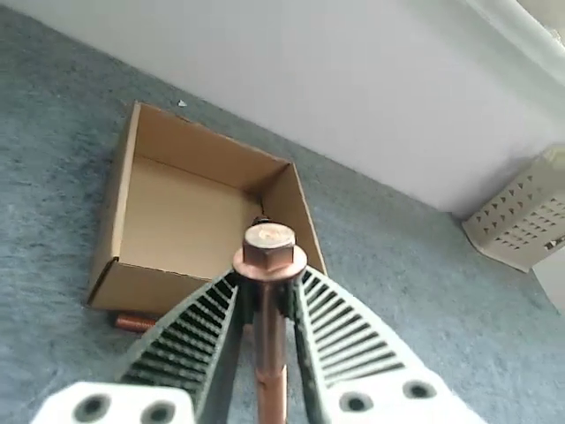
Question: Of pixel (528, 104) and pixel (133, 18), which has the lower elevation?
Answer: The one that's lower is pixel (133, 18).

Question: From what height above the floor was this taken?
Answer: The lens's height over the floor is 22.8 cm.

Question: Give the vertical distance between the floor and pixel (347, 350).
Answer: Pixel (347, 350) is 16.6 cm above the floor.

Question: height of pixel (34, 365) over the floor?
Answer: Measured up from the floor, pixel (34, 365) is at 0.0 cm.

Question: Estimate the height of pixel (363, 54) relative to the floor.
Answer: Measured up from the floor, pixel (363, 54) is at 13.8 cm.

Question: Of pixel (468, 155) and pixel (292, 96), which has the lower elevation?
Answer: Of pixel (468, 155) and pixel (292, 96), pixel (292, 96) is lower.

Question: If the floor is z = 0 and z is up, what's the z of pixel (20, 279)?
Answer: Pixel (20, 279) is 0.0 cm above the floor.

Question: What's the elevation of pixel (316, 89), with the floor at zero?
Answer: Relative to the floor, the height of pixel (316, 89) is 7.7 cm.

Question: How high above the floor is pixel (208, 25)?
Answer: Relative to the floor, the height of pixel (208, 25) is 8.0 cm.

